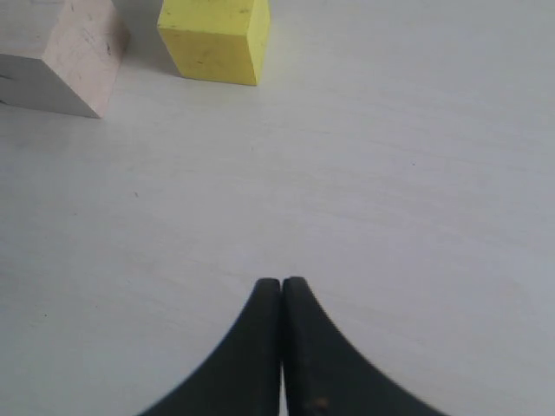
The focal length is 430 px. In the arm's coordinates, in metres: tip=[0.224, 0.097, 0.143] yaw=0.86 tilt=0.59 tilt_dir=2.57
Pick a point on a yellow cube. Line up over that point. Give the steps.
Yellow cube: at (214, 38)
Spot straight below the gripper: (295, 300)
Gap right in the image ~ -0.052 m
Gap up in the image ~ 0.165 m
Image right, in the arm's axes = (cos(yaw), sin(yaw)) = (cos(0.86), sin(0.86)) = (0.652, 0.758)
Image up, in the arm's axes = (-sin(yaw), cos(yaw)) = (-0.758, 0.652)
Move = gap right * image right + gap up * image up = -0.052 * (0.652, 0.758) + 0.165 * (-0.758, 0.652) = (-0.159, 0.068) m
New position = tip + move = (0.224, 0.097) + (-0.159, 0.068) = (0.065, 0.165) m
Length of the move = sqrt((-0.159)**2 + 0.068**2) = 0.173 m
Lined up before moving (within 0.02 m)? 0.173 >= 0.02, so no
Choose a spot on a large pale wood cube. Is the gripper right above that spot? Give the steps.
Large pale wood cube: at (62, 47)
Spot straight below the gripper: (295, 300)
Gap right in the image ~ -0.145 m
Gap up in the image ~ 0.153 m
Image right, in the arm's axes = (cos(yaw), sin(yaw)) = (cos(0.86), sin(0.86)) = (0.652, 0.758)
Image up, in the arm's axes = (-sin(yaw), cos(yaw)) = (-0.758, 0.652)
Move = gap right * image right + gap up * image up = -0.145 * (0.652, 0.758) + 0.153 * (-0.758, 0.652) = (-0.211, -0.010) m
New position = tip + move = (0.224, 0.097) + (-0.211, -0.010) = (0.013, 0.087) m
Length of the move = sqrt((-0.211)**2 + (-0.010)**2) = 0.211 m
Lined up (within 0.02 m)? 0.211 >= 0.02, so no
